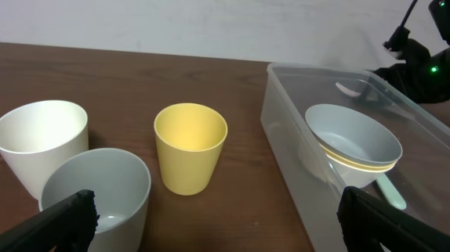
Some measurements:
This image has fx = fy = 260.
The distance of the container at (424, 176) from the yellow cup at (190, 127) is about 11.5 inches.
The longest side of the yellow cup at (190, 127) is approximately 4.0 inches.
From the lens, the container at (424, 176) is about 12.2 inches away.
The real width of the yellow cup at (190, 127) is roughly 2.5 inches.
